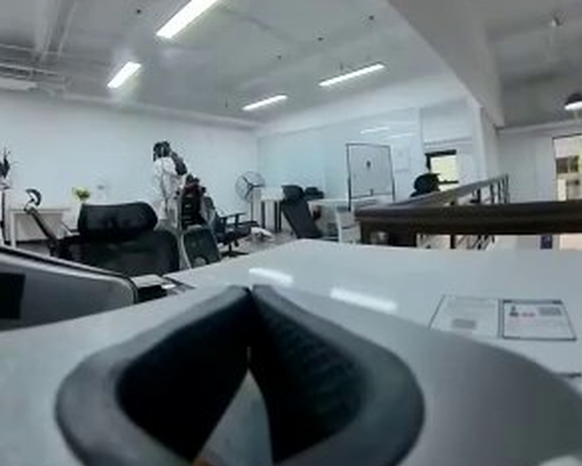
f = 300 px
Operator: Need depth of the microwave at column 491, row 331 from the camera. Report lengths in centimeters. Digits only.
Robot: 17.4
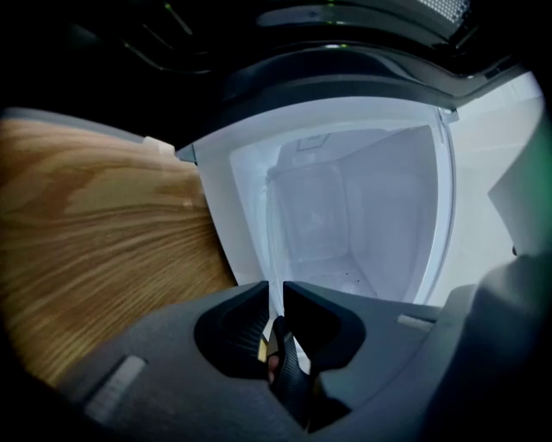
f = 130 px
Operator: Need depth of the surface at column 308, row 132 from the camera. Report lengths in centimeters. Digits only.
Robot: 7.5
